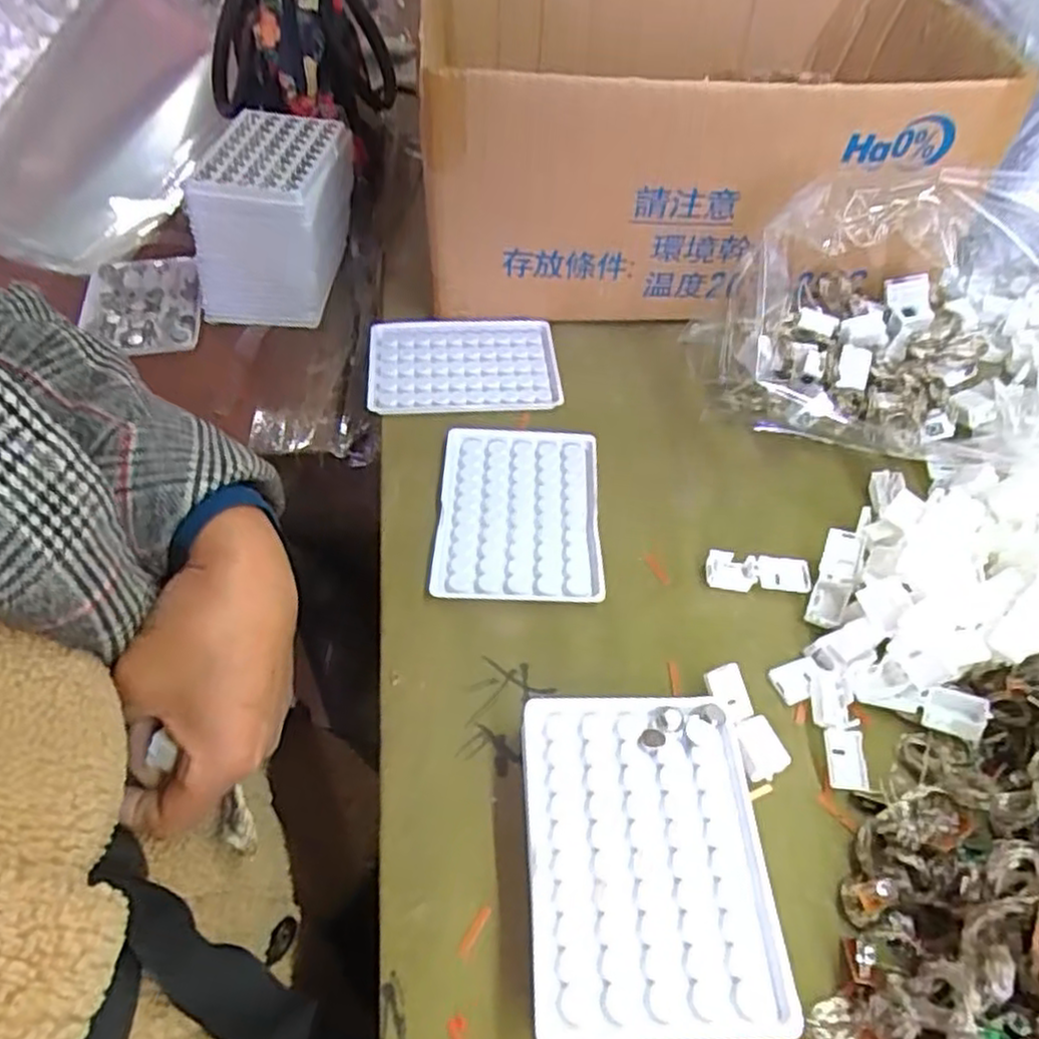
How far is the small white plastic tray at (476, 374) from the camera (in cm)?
52.6
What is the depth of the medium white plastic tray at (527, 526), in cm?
44.5
